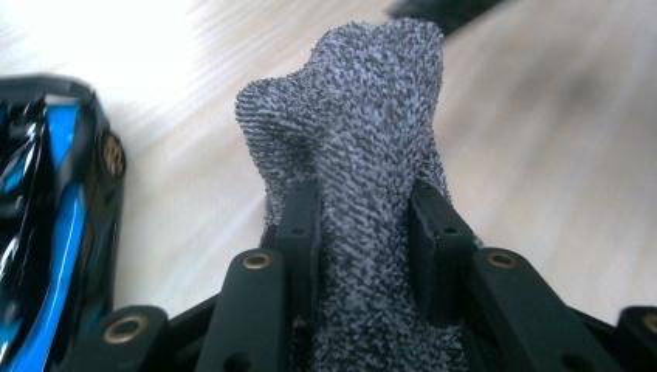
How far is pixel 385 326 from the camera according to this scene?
0.075 metres

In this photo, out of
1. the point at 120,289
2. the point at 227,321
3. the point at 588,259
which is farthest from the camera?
the point at 588,259

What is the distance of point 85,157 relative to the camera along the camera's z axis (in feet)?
0.443

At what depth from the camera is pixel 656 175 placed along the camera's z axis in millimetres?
186

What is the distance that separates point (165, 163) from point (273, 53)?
0.093 metres

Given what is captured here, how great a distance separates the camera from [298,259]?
7.0 cm

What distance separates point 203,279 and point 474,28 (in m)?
0.230

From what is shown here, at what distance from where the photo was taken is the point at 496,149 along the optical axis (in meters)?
0.186

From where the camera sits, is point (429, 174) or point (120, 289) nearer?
point (429, 174)

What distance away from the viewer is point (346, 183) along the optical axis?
0.255 feet

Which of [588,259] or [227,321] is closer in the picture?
[227,321]

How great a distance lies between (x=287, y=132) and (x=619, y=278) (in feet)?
0.570

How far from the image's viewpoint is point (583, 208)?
17.3 centimetres

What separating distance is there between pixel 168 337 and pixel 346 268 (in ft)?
0.121

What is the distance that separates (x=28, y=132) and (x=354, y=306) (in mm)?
148

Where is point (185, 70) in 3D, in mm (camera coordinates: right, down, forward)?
(-83, -67, 194)

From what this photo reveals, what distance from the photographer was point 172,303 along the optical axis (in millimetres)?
139

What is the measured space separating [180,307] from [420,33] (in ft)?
0.441

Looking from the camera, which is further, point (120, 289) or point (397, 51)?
point (120, 289)

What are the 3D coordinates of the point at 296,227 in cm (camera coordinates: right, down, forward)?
(-0.7, 0.9, 7.4)

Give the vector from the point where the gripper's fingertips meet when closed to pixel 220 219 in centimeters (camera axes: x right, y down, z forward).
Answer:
(-6.0, 0.8, 4.3)

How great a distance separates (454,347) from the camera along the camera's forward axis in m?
0.079

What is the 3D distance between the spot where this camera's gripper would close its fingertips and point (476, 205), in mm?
86

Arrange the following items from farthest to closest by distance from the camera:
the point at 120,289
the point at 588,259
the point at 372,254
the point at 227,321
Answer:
the point at 588,259 → the point at 120,289 → the point at 372,254 → the point at 227,321

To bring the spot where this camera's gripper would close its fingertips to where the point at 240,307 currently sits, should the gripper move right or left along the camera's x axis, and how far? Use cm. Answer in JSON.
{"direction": "left", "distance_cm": 2.4}

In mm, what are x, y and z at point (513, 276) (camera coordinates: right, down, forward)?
(34, 17, 62)

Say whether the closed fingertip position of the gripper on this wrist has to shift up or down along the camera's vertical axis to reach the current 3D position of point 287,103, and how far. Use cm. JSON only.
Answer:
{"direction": "up", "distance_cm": 2.9}
